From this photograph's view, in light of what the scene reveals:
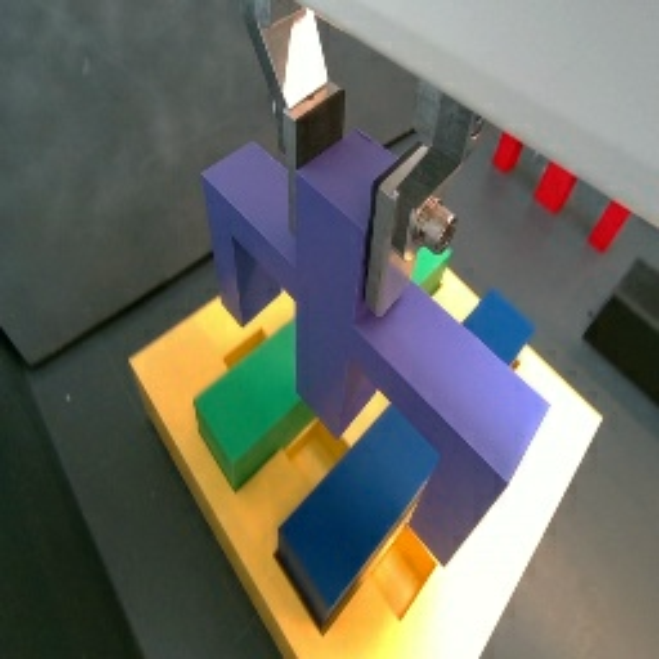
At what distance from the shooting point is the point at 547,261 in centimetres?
43.8

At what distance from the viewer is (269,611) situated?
203 millimetres

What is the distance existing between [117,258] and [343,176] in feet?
0.869

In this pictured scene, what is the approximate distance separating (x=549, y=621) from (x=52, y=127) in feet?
1.434

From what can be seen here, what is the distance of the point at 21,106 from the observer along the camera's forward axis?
28.8 centimetres

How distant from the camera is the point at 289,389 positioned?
230mm

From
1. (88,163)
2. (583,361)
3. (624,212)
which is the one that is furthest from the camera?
(624,212)

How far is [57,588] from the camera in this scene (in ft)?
0.601

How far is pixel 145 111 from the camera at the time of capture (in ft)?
1.099

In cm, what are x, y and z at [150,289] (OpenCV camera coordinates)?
(-14.8, -2.8, 34.7)

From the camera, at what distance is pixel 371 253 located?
0.403 ft

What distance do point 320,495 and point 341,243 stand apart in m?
0.107

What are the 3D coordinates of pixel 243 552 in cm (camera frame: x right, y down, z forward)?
(-4.1, 8.7, 21.1)

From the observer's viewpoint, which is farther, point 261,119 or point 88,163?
point 261,119

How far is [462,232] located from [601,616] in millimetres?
288

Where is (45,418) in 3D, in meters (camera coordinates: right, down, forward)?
(-0.201, 0.047, 0.290)

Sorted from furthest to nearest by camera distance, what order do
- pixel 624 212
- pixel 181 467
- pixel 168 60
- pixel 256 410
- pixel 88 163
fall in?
1. pixel 624 212
2. pixel 168 60
3. pixel 88 163
4. pixel 181 467
5. pixel 256 410

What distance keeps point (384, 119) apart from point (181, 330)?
0.337 meters

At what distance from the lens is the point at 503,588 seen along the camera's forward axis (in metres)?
0.216

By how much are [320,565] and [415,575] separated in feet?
0.289

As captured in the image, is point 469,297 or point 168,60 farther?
point 168,60

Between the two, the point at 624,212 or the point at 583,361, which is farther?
the point at 624,212

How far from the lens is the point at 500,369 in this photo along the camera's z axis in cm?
13.9
